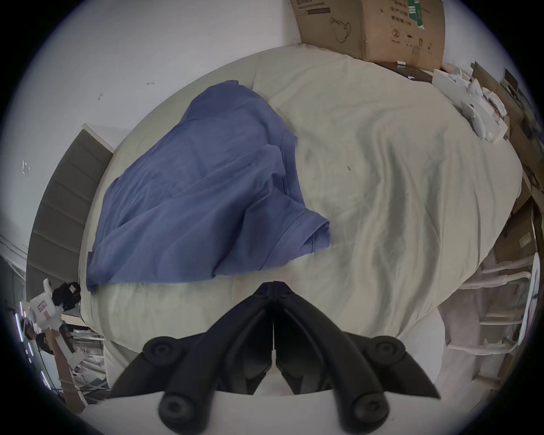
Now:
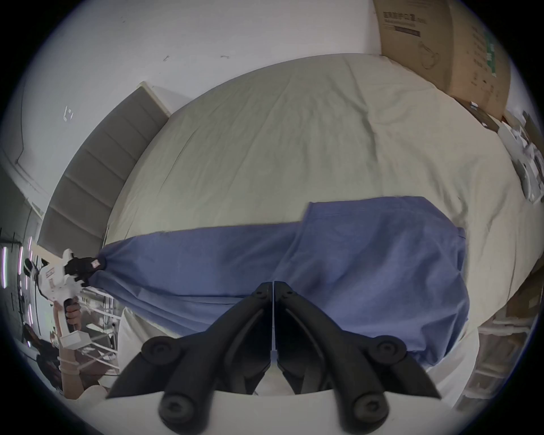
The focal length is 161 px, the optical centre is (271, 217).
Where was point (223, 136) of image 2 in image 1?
[144, 167]
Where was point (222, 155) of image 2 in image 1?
[141, 186]
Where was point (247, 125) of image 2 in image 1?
[159, 152]
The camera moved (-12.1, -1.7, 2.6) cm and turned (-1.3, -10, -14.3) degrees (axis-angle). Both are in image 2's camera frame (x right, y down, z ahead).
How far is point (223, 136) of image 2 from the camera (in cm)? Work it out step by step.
In image 1: (144, 167)
Lens distortion: too large to triangulate
Estimated depth ≈ 35.4 cm
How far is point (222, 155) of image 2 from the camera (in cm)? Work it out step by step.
In image 1: (141, 186)
Lens distortion: too large to triangulate
Estimated depth ≈ 31.5 cm
